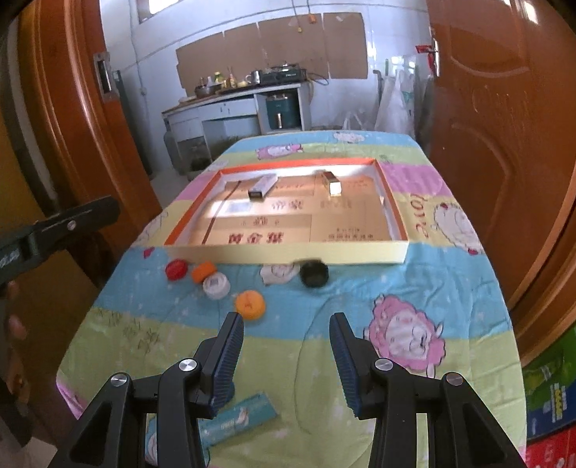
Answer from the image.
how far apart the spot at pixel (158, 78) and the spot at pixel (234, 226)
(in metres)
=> 2.70
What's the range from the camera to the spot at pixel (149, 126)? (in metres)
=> 2.34
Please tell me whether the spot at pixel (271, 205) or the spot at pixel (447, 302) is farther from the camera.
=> spot at pixel (271, 205)
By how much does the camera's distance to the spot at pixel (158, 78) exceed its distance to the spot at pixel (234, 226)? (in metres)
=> 1.61
